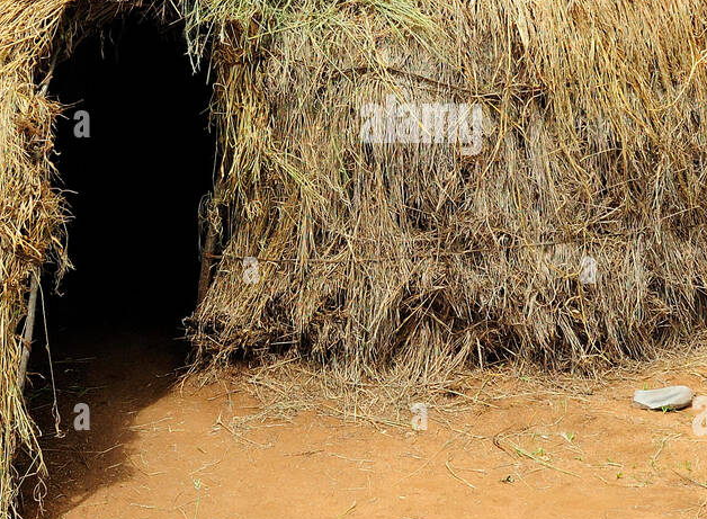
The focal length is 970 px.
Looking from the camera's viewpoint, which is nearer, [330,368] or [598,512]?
[598,512]

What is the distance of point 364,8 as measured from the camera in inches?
207

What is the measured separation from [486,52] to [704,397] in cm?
220

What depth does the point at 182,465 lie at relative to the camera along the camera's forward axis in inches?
187

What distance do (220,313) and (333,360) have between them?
0.68 metres

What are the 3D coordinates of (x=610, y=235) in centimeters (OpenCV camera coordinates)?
(144, -13, 532)

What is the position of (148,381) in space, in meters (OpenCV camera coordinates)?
(-1.16, 0.68, 5.68)

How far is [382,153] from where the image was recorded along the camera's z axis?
16.9 ft

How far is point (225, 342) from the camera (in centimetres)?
552

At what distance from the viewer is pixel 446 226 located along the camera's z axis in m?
5.19

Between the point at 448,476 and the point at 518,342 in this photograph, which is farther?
the point at 518,342

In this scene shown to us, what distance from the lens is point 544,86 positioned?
17.0 ft

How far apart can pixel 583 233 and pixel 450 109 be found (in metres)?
1.01

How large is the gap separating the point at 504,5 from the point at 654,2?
925 millimetres

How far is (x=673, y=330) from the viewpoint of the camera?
18.5 ft

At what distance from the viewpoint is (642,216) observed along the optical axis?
536 centimetres

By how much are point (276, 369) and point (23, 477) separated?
1.61m

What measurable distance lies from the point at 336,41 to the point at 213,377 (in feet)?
6.59

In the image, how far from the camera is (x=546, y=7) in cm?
520

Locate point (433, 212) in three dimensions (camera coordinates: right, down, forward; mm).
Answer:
(437, -256, 5178)
